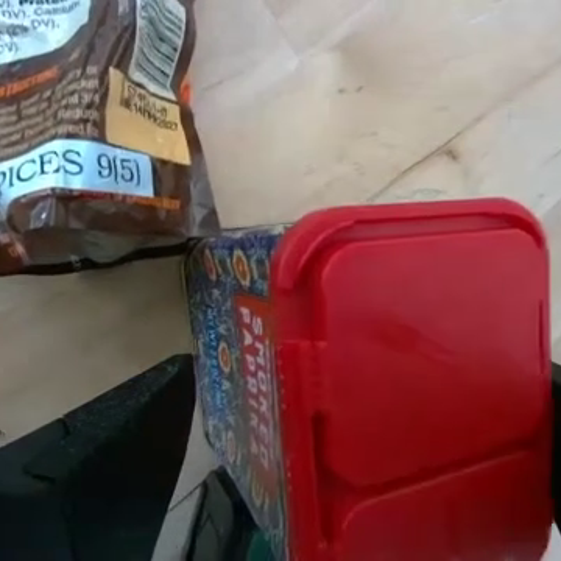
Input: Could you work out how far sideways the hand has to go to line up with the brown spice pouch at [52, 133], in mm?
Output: left by 57
